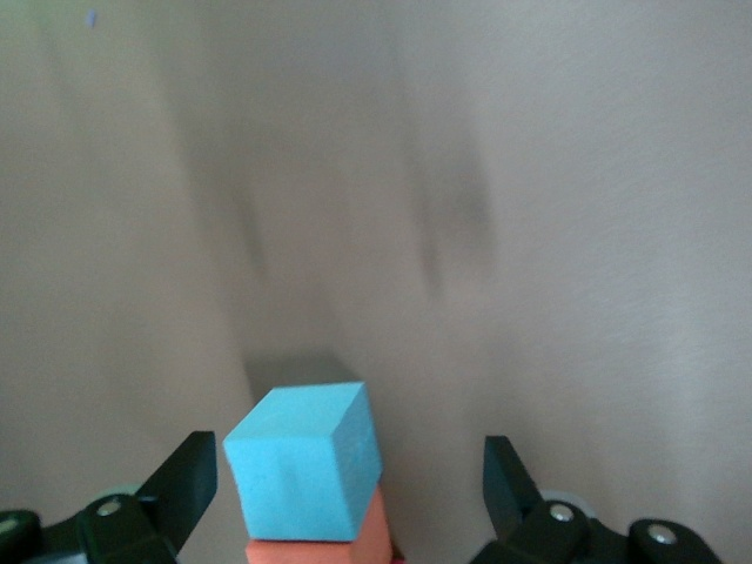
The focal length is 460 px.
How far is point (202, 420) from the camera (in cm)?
30.6
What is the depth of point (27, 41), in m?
0.270
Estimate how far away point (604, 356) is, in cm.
23.0
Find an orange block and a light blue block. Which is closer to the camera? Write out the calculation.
Orange block: pixel (369, 543), depth ≈ 25.6 cm
Light blue block: pixel (304, 463), depth ≈ 21.4 cm
Compare the depths: 21.4 < 25.6
Closer: light blue block
